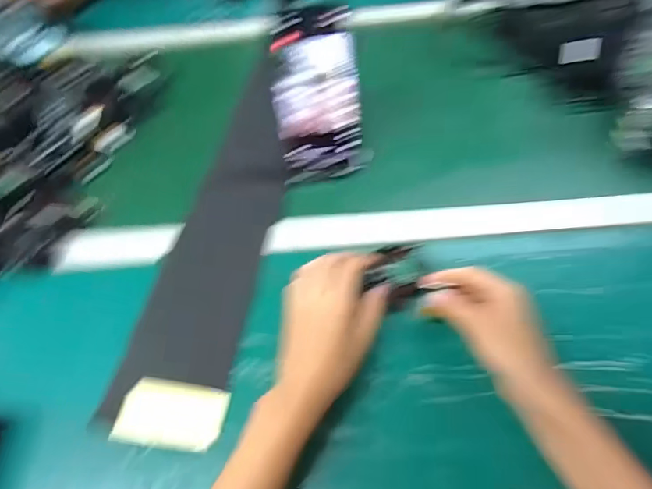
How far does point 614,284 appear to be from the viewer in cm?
44.3

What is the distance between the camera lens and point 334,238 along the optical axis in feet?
1.672

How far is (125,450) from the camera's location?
0.369 metres

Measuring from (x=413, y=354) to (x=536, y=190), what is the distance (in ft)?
1.049

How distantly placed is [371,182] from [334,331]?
13.20 inches

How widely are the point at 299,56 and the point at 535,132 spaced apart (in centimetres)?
31.2

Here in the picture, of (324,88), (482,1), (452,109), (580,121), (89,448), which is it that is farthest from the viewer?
(482,1)

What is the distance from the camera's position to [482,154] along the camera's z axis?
606 mm

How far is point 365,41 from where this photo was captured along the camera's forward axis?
64.6 centimetres

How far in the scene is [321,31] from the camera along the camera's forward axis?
0.483m

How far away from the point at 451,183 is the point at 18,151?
1.798 ft

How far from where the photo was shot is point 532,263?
46.2 cm

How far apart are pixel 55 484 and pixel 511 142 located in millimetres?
610

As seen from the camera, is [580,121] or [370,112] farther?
[370,112]

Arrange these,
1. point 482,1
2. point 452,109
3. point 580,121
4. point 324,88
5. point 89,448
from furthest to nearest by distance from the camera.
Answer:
point 482,1 → point 452,109 → point 580,121 → point 324,88 → point 89,448

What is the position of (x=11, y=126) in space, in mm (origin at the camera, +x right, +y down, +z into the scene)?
(-395, -148, 563)

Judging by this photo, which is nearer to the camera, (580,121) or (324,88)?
(324,88)

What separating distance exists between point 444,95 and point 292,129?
24.1 cm

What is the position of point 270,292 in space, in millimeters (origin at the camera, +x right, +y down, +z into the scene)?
(-55, 48, 441)

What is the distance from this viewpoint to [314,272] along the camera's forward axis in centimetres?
38.7

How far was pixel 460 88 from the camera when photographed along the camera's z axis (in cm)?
61.6

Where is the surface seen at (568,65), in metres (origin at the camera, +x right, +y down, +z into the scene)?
(0.303, -0.224, 0.573)

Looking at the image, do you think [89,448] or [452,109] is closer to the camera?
[89,448]
